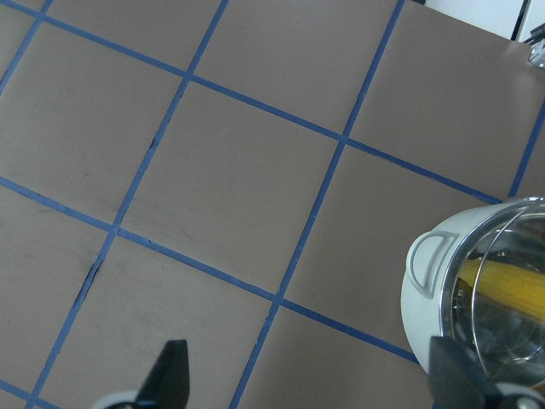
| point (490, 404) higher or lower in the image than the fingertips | Lower. |
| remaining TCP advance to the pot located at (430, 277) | 25.4cm. |
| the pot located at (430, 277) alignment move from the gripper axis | Right 15.3cm, down 4.6cm. |
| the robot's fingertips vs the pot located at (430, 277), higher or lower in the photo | Lower. |
